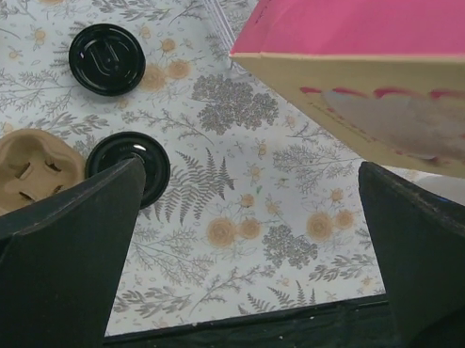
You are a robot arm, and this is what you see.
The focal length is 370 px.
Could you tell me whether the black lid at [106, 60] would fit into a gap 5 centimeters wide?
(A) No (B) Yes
A

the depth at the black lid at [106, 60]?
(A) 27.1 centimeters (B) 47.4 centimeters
B

